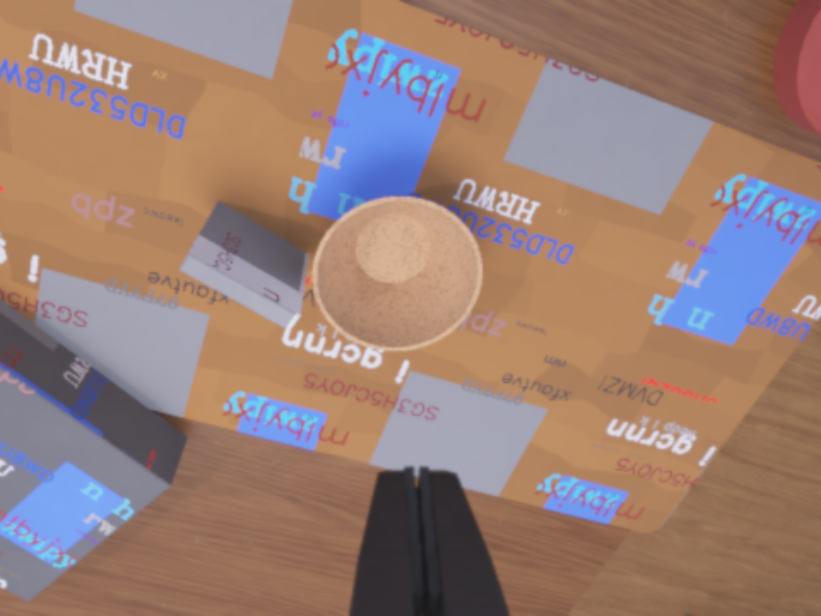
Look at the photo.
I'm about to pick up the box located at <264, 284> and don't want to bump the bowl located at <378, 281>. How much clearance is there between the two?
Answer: 0.4 centimetres
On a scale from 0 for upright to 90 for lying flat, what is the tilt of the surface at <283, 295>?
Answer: 1 deg
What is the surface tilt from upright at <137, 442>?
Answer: 0 deg
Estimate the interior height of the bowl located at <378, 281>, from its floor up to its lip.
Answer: 3.7 centimetres
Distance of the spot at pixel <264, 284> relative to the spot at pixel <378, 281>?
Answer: 8.3 centimetres
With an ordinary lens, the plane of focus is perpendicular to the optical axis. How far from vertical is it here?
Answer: 62 deg
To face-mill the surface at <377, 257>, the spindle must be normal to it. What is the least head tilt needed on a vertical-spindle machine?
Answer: 0 deg
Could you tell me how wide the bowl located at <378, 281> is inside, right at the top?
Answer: 7.9 centimetres
